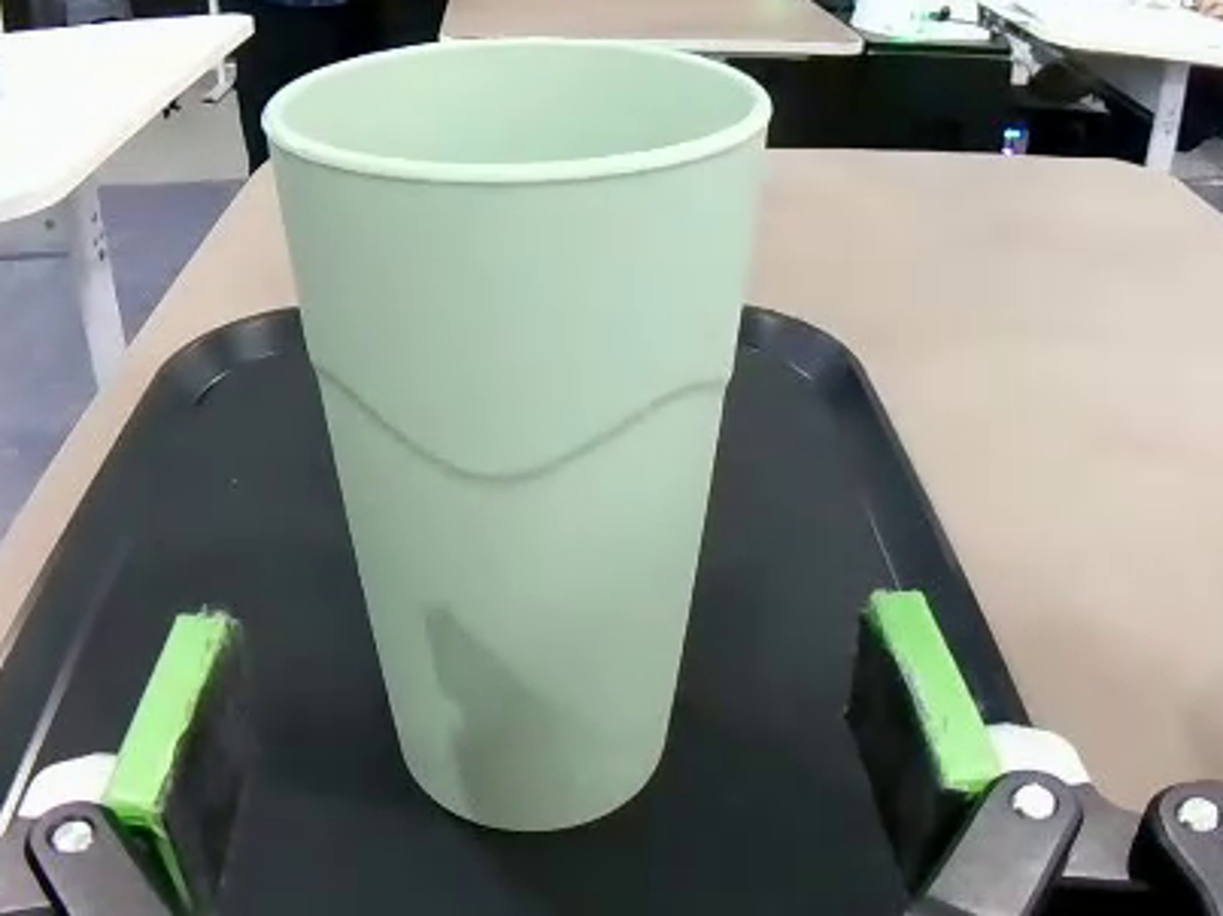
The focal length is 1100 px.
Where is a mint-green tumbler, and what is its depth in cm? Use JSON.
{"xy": [523, 216], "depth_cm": 15.3}
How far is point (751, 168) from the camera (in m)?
0.18
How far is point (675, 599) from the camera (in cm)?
21.8
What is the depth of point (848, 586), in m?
0.31
